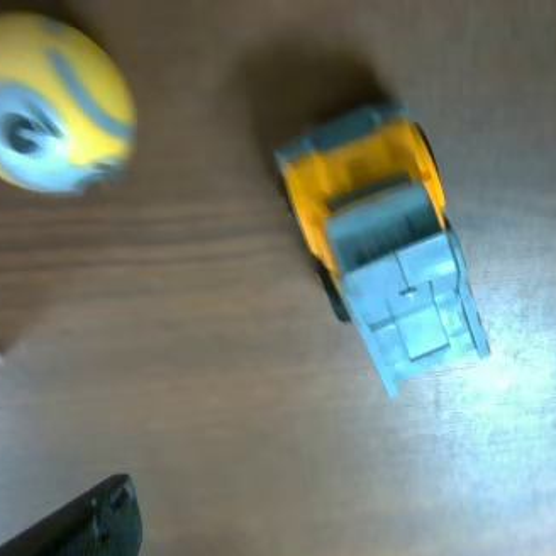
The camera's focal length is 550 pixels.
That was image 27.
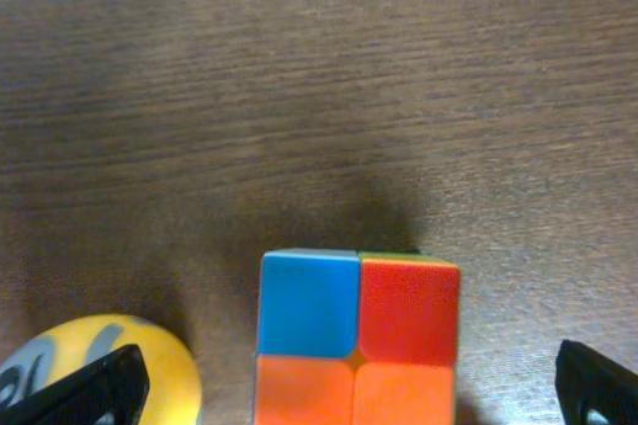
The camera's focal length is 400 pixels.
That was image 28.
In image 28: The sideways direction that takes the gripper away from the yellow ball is right.
